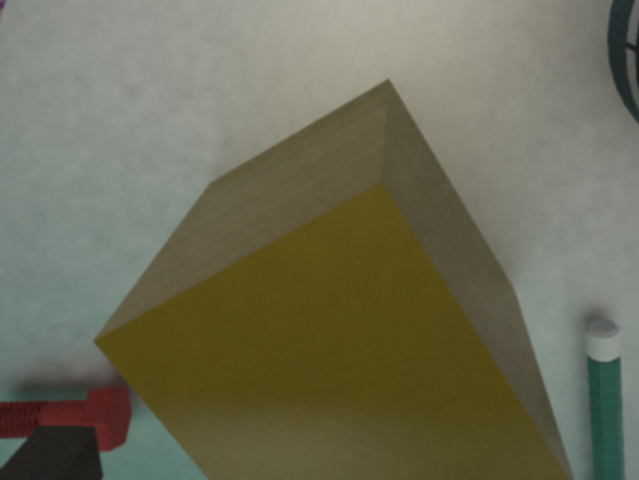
What two moves in the plane normal to the approach direction would put the TCP in line with the block? Report lengths in cm. Roughly is fine.
=> Left: 1 centimetre; up: 3 centimetres.
Looking at this frame, should the TCP go left to align with the pencil? Yes or no?
=> No.
To line the tool tip up with point (512, 197), do you move up or down in the image?
=> Up.
